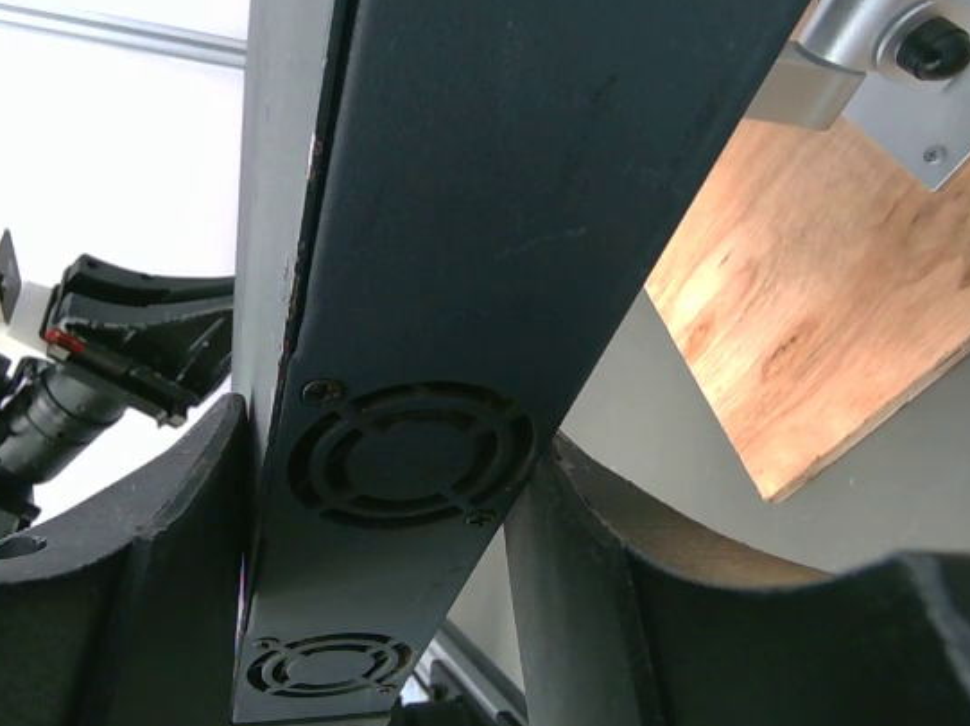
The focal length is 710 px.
* **approach-axis distance from the fingertips to the wooden board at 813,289:** 16.6 cm
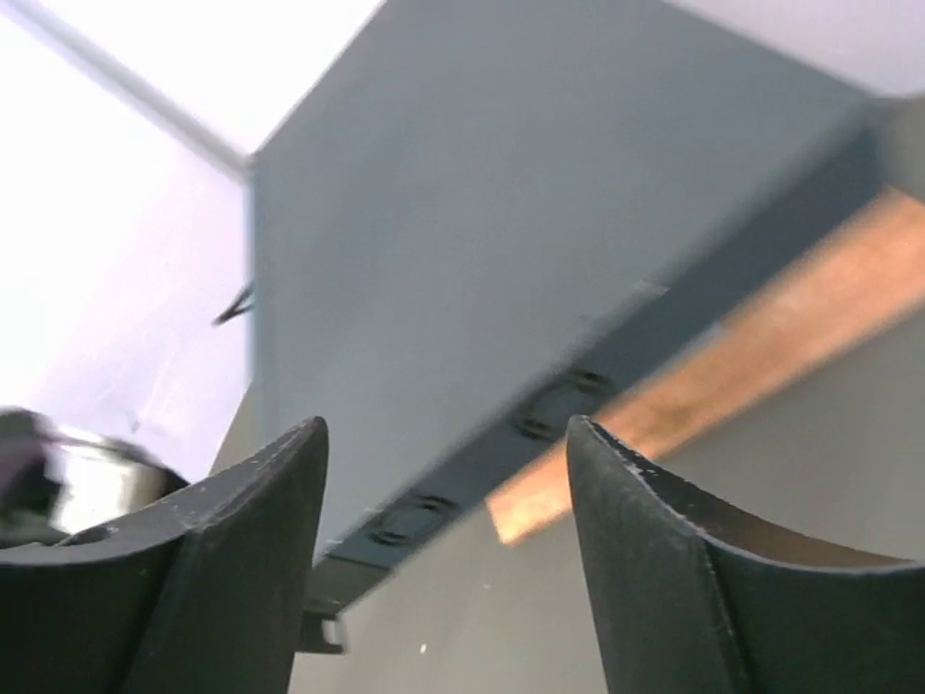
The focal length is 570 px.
* **approach-axis distance from the fingertips to the wooden board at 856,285:** 23.9 cm
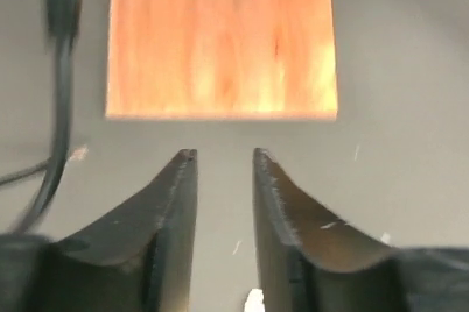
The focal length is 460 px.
* **approach-axis distance from the fingertips to the wooden board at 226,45:** 25.0 cm
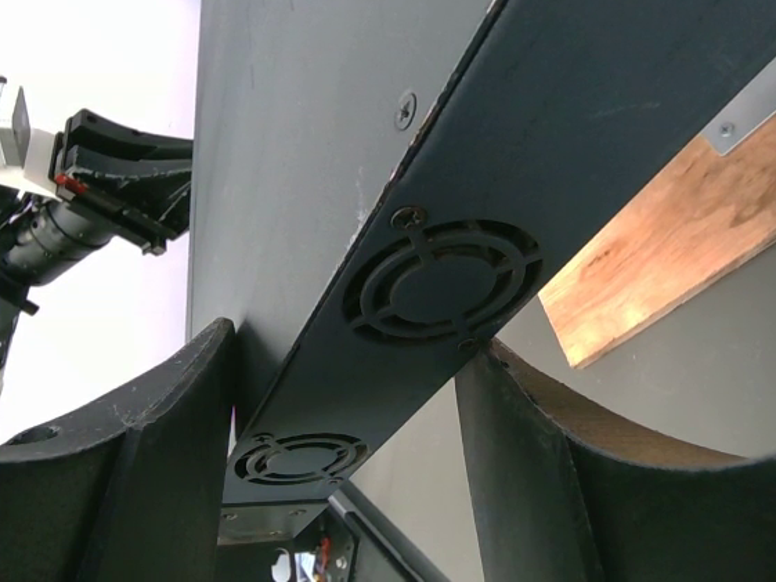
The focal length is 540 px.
* **approach-axis distance from the fingertips to the brown wooden board at 713,209:** 15.7 cm
